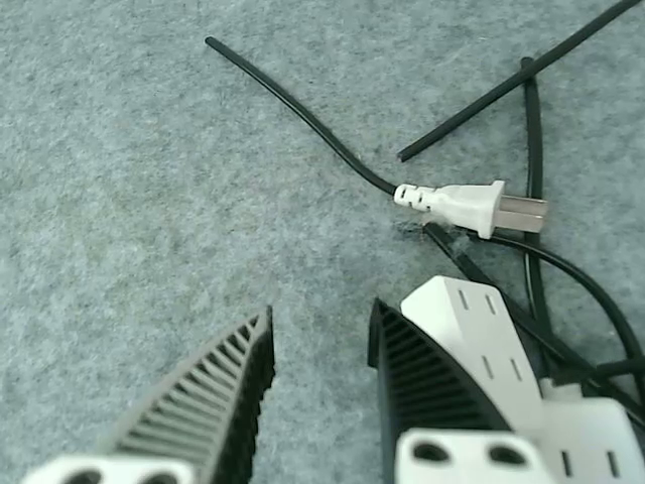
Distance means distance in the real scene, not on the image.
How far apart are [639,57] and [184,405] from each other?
0.216m

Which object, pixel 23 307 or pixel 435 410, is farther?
pixel 23 307

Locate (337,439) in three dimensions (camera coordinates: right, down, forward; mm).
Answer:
(6, 69, 160)

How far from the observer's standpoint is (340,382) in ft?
0.546

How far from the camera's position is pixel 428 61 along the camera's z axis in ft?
0.675

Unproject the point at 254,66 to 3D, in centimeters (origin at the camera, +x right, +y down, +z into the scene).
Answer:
(-3.2, -8.6, 22.1)

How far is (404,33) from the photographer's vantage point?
0.213m

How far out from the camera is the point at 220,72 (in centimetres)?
22.6

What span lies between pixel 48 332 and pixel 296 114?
0.144 metres

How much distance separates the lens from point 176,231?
20.0 cm

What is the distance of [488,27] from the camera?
206mm

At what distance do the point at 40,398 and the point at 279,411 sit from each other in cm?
10.1

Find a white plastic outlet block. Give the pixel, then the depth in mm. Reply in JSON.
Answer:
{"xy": [484, 338], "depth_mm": 136}

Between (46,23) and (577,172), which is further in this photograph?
(46,23)

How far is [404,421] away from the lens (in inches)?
3.53

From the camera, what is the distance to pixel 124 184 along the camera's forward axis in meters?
0.214

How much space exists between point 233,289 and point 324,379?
0.052 metres

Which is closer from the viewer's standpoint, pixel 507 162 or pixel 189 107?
pixel 507 162
